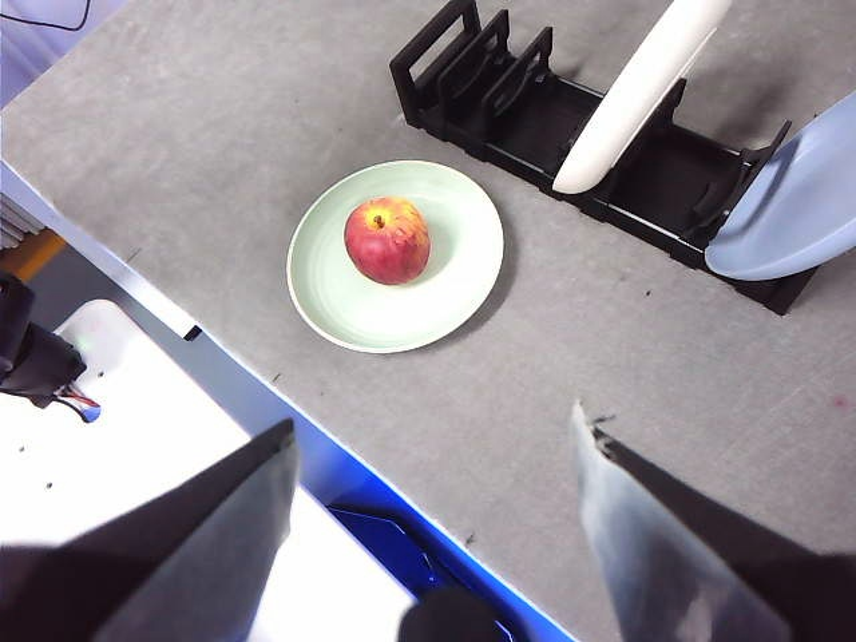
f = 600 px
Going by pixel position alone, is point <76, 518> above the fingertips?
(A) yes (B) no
B

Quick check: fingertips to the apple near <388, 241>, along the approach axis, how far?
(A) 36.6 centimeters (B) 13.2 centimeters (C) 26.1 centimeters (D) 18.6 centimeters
A

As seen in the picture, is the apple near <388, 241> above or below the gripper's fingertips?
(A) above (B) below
A

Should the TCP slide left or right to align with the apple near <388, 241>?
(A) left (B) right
A

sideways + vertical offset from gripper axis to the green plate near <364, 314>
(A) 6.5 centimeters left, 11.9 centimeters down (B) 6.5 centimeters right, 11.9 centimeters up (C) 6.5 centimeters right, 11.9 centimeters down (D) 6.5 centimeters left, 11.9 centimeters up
A

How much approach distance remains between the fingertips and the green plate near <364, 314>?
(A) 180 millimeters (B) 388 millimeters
B

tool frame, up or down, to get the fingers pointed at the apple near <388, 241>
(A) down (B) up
A

